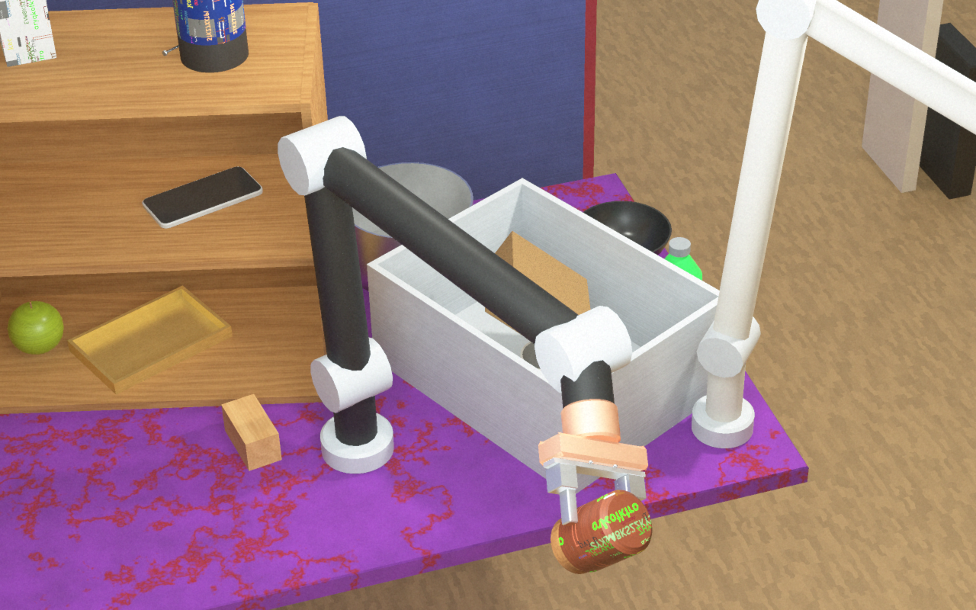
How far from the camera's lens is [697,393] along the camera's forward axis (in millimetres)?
2572

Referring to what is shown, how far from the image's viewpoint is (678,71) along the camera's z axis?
4.863 metres

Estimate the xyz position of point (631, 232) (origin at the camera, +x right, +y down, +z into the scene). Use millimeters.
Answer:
(223, -112, 2904)

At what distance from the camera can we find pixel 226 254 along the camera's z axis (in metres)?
2.476

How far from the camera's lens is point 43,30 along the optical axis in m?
2.388

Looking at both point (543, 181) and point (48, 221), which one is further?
point (543, 181)

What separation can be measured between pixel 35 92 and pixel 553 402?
763 mm

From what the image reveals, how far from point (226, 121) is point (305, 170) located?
0.439 m

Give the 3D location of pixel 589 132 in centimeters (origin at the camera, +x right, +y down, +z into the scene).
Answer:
(22.6, -38.6, 418.2)

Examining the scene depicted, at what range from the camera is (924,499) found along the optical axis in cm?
359.5

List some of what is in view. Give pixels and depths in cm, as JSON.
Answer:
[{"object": "jar", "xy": [602, 533], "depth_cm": 195.6}, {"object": "tray", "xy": [149, 339], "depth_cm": 271.2}]

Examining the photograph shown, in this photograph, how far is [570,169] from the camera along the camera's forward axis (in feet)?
10.704

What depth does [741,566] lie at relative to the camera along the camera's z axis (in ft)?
11.367

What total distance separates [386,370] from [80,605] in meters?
0.486

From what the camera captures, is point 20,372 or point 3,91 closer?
point 3,91

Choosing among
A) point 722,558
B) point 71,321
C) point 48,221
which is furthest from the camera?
point 722,558

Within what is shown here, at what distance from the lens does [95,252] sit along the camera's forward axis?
2484 millimetres

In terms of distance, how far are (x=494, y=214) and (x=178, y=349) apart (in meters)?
0.494
